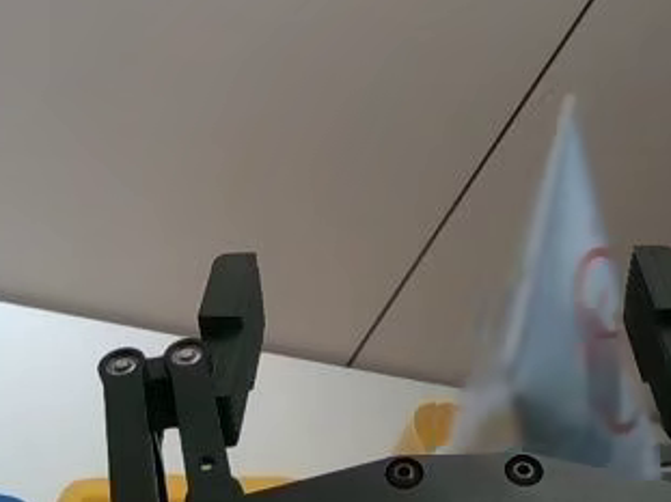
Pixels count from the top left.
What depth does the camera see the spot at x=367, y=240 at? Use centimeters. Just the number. 68.8
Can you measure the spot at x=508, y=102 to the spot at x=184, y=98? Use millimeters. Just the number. 235
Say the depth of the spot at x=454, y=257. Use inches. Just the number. 28.3
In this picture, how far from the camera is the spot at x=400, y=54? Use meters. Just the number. 0.579
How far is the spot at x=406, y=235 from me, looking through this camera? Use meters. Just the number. 0.695
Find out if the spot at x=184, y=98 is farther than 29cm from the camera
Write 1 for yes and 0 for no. 1
